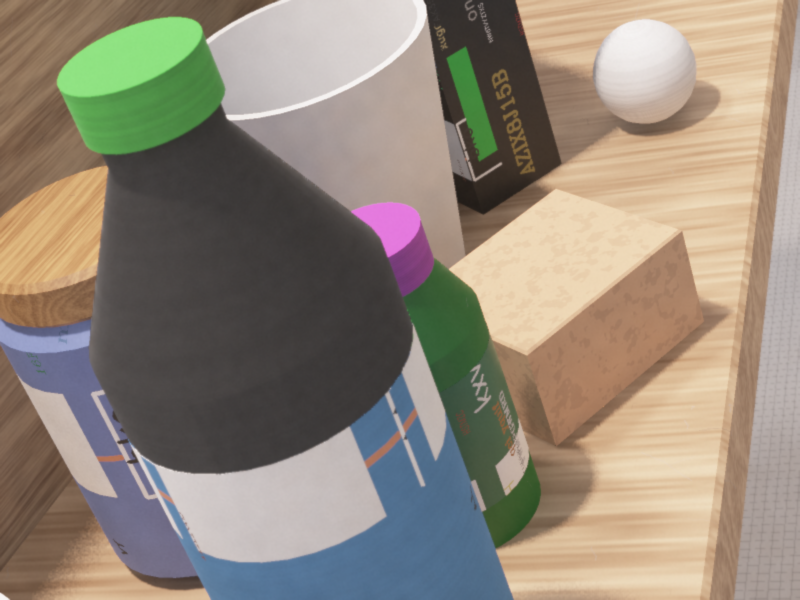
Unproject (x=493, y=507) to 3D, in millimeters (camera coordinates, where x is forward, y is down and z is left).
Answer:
(453, 59, -26)

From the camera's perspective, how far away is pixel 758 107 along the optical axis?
0.613 metres

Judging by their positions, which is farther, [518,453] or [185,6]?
[185,6]

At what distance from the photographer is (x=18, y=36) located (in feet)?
1.716

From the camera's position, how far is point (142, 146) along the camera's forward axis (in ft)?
1.003

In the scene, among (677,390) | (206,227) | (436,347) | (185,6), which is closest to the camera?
(206,227)

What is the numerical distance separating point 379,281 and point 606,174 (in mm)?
290

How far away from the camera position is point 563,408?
484 mm

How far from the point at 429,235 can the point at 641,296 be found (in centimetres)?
9.1

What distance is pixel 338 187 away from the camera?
0.524 m

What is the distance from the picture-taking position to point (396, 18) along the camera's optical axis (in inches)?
22.12

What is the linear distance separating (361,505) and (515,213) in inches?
11.05

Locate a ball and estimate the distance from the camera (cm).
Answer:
[644, 71], 60.0 cm

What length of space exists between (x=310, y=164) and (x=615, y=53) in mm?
150

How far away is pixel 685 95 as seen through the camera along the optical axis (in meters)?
0.611

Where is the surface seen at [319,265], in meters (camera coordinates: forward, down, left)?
(0.322, -0.007, 0.016)

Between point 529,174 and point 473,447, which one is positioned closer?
point 473,447

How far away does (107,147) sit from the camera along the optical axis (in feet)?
1.010
